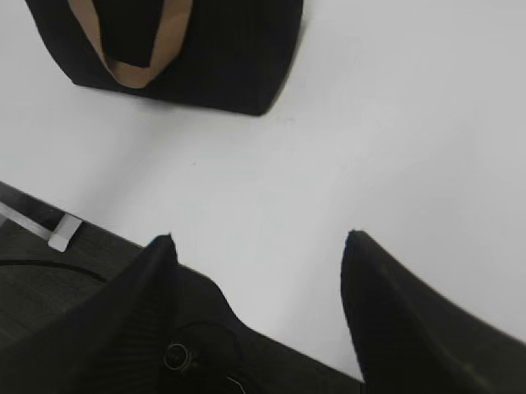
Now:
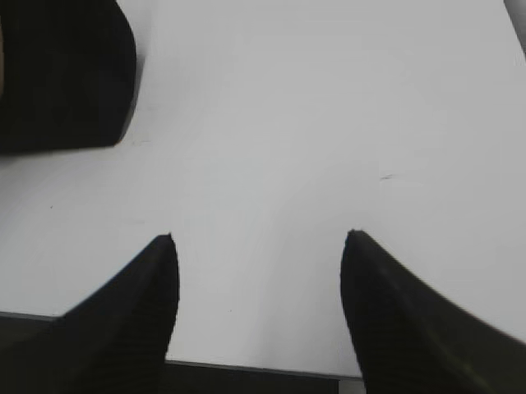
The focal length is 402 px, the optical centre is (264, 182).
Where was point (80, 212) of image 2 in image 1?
[221, 175]
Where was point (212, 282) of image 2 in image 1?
[327, 282]
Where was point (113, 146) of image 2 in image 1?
[259, 116]
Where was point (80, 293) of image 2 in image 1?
[211, 252]
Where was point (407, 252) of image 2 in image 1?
out of view
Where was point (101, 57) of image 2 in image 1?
[272, 29]
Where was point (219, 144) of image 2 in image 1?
[362, 141]
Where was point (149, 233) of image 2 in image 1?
[278, 215]
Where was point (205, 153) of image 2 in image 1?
[346, 146]
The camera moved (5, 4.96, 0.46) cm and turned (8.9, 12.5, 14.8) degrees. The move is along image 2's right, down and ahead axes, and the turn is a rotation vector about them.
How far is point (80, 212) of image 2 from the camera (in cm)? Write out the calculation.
Match in image 1: (221, 175)
Lens distortion: small
With the camera's turn undone = (221, 175) rotated by (-8.9, -12.5, -14.8) degrees = (136, 262)
Parallax in x = 136 - 80 = 56 px
Pixels from centre = 136 - 264 = -128 px
Depth = (focal length * move right - pixels from centre * move ahead) / parallax = (402 * 5 - (-128) * 0.46) / 56 = (2010 - (-58.88)) / 56 = 2068.88 / 56 = 36.9 cm
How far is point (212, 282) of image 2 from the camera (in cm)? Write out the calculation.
Match in image 1: (327, 282)
Lens distortion: small
With the camera's turn undone = (327, 282) rotated by (-8.9, -12.5, -14.8) degrees = (273, 340)
Parallax in x = 273 - 212 = 61 px
Pixels from centre = 273 - 264 = 9 px
Depth = (focal length * move right - pixels from centre * move ahead) / parallax = (402 * 5 - 9 * 0.46) / 61 = (2010 - 4.14) / 61 = 2005.86 / 61 = 32.9 cm
